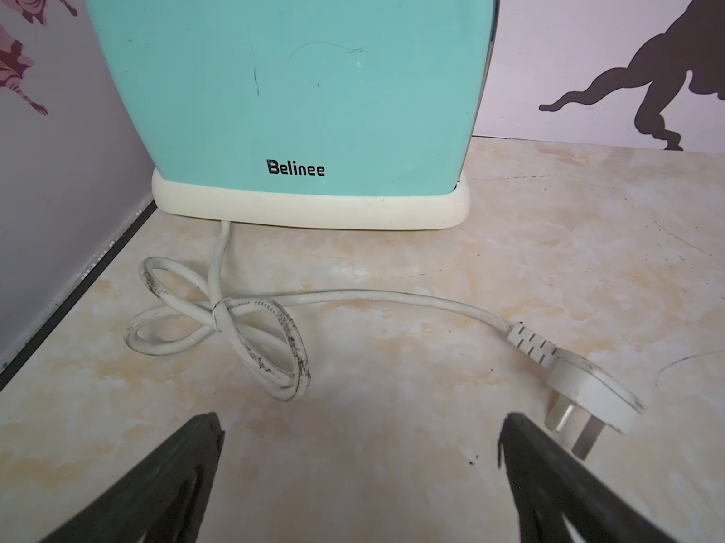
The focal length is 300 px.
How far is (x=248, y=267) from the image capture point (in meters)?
0.23

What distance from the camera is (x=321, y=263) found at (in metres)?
0.24

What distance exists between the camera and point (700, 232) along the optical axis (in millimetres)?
282

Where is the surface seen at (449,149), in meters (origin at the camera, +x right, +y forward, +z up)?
(0.061, 0.214, 0.081)

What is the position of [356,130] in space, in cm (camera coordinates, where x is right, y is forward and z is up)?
(-0.5, 20.2, 9.0)

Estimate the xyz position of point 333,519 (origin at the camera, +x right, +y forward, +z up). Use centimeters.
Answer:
(-1.4, 14.4, -10.7)

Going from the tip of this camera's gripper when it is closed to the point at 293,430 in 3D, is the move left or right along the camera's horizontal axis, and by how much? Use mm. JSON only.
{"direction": "left", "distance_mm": 35}

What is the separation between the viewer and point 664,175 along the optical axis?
1.113ft

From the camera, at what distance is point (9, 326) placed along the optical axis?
0.781 feet

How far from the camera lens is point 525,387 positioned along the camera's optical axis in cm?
18.6

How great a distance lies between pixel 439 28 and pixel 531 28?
0.26 m

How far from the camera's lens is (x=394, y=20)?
6.35 inches

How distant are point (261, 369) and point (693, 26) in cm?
52.8

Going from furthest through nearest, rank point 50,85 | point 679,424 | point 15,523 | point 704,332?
point 50,85
point 704,332
point 679,424
point 15,523

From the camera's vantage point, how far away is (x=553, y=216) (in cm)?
28.7

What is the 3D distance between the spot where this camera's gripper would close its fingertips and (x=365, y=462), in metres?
0.08

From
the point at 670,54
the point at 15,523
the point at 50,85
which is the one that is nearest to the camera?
the point at 15,523

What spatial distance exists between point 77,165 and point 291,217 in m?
0.22

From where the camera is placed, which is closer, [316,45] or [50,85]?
[316,45]

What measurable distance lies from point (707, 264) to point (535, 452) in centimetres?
30.1

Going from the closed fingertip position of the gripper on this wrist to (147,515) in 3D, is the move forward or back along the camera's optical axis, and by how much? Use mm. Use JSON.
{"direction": "back", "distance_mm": 26}

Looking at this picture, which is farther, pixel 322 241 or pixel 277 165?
pixel 322 241

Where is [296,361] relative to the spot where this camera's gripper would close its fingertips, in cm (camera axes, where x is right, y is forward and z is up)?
(-3.0, 5.0, 0.6)

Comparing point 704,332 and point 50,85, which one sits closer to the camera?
point 704,332

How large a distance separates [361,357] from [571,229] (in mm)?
224

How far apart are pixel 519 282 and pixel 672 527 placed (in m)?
0.14

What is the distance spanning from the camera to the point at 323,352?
0.19 meters
